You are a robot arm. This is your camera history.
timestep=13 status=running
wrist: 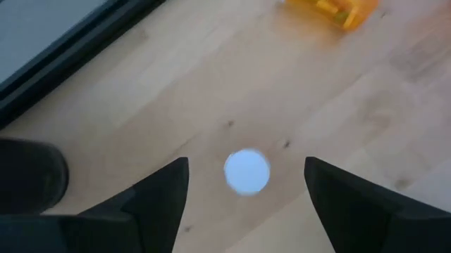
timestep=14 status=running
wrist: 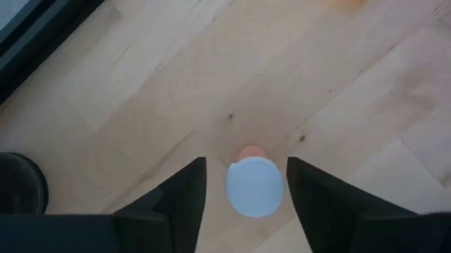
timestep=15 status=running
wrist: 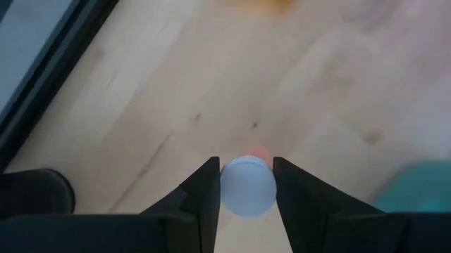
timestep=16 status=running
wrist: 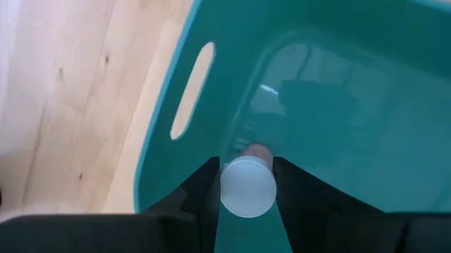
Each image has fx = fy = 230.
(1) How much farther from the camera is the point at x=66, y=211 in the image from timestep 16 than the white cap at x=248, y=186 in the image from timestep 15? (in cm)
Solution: 12.3cm.
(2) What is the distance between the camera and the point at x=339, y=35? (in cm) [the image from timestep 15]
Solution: ~18.3cm.
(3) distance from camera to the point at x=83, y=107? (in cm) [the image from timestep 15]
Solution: ~21.9cm.
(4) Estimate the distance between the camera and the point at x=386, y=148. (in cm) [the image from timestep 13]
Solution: ~18.6cm.
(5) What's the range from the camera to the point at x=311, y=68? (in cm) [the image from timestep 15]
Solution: ~18.8cm.
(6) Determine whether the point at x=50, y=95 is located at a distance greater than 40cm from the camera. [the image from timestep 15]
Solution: No.
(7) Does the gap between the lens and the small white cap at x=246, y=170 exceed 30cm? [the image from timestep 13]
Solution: No.
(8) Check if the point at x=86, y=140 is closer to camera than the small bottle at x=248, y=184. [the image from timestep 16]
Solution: No.
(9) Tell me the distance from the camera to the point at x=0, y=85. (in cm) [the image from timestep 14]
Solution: ~16.1cm.
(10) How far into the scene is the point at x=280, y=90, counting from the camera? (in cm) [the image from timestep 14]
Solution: ~15.5cm.
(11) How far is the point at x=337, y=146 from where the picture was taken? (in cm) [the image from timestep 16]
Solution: ~14.6cm.
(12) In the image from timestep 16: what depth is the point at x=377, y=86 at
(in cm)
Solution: ~13.5cm.
